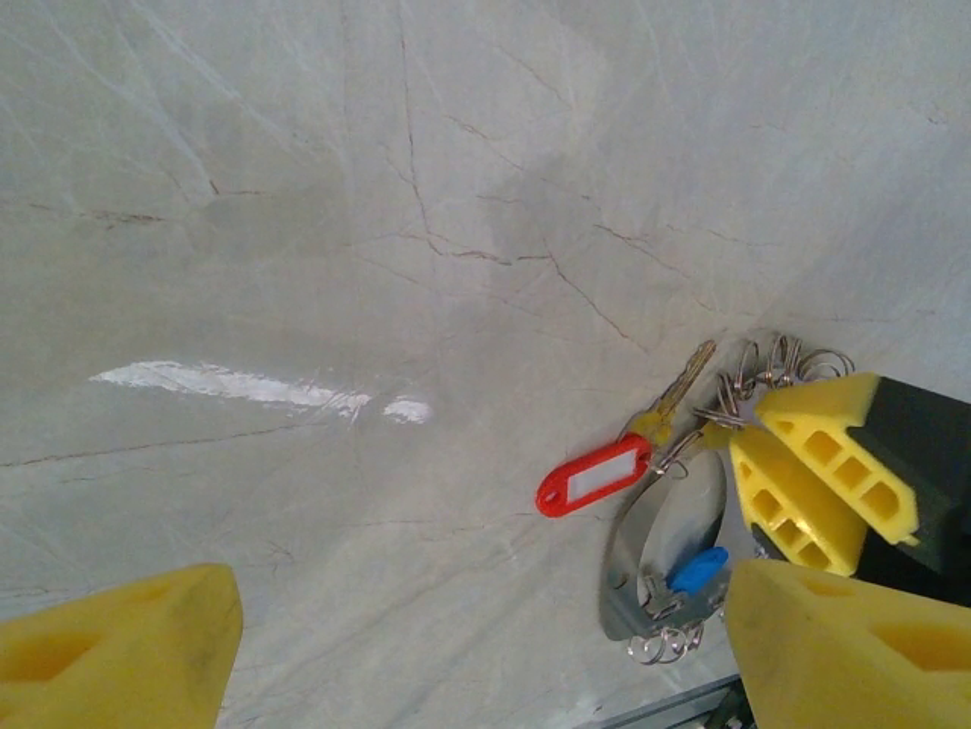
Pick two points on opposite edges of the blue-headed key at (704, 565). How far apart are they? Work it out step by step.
Actual size ≈ 3.3 cm
Opposite edges: (676, 593), (723, 547)
Size in pixels = √((723 − 676)² + (593 − 547)²) = 66 px
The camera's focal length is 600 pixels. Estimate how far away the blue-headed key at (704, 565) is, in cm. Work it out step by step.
Depth = focal length × actual size / size in pixels = 600 × 3.3 / 66 = 30.0 cm
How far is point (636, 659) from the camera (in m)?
0.32
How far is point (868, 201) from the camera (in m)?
0.22
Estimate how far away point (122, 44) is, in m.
0.09
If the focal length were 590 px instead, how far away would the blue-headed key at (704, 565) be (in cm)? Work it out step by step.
Depth = focal length × actual size / size in pixels = 590 × 3.3 / 66 = 29.5 cm
